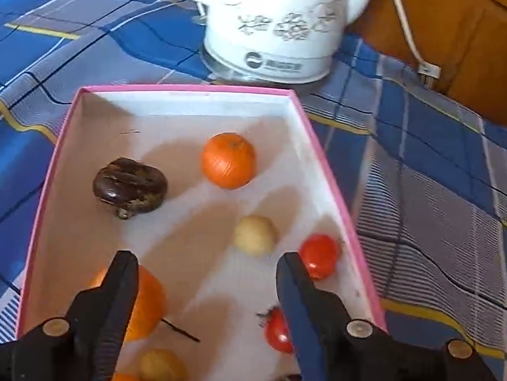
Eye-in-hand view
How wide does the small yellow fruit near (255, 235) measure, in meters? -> Approx. 0.026 m
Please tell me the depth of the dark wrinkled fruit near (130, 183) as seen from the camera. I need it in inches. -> Approx. 8.4 in
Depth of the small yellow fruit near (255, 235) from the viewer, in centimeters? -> Approx. 20.7 cm
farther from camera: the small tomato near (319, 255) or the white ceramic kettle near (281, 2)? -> The white ceramic kettle
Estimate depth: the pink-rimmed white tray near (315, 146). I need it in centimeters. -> Approx. 25.7 cm
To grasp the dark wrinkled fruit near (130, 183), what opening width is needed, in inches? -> Approx. 1.7 in
